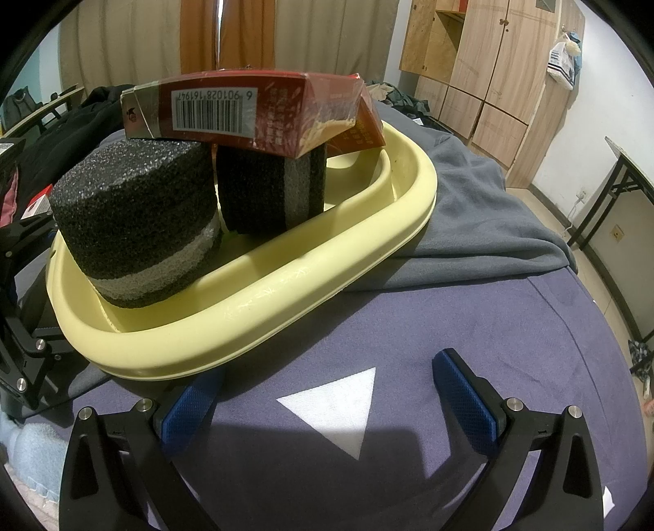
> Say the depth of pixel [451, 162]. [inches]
8.5 in
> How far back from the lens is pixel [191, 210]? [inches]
3.2 in
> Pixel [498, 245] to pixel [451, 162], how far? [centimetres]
11.8 cm
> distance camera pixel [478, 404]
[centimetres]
6.4 cm
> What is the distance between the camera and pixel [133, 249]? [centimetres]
7.0 cm
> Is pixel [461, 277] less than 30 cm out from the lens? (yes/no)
yes
